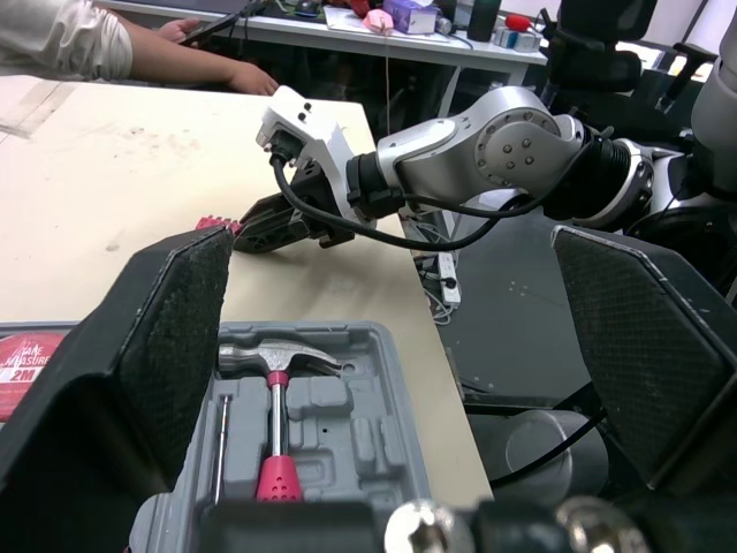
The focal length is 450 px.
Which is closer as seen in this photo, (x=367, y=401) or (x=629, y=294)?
(x=629, y=294)

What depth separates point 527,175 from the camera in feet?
0.991

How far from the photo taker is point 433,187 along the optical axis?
312 mm

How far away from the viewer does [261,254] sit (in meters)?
0.389

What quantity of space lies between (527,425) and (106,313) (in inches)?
17.09

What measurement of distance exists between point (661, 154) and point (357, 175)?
219 mm

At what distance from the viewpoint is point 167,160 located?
505mm

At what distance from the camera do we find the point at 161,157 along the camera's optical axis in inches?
20.05

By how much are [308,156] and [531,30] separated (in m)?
1.188

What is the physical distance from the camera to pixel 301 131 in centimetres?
30.9

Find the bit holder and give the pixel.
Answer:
(213, 222)

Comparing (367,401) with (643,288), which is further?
(367,401)

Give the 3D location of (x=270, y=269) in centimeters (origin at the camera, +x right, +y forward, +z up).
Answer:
(-8.2, 37.4, 0.6)

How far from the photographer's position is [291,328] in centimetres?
29.8

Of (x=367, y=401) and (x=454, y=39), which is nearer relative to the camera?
(x=367, y=401)

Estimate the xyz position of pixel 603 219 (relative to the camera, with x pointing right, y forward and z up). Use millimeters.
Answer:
(171, 329, 42)

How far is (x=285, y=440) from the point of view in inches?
9.44

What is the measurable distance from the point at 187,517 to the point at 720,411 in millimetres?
213
